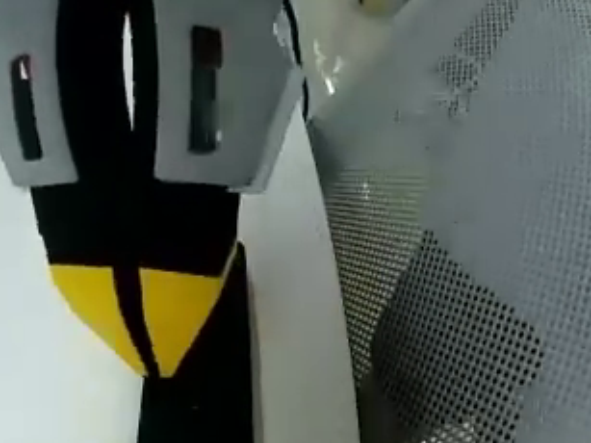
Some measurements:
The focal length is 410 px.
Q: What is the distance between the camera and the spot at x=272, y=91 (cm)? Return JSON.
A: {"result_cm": 8.1}
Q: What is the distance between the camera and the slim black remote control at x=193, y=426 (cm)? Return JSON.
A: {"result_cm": 11.1}
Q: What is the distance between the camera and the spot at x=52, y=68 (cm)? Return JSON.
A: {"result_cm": 7.8}
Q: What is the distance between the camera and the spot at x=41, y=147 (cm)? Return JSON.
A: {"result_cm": 8.9}
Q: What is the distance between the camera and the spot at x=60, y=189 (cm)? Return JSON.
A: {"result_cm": 9.3}
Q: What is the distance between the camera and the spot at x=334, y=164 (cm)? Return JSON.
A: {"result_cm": 27.5}
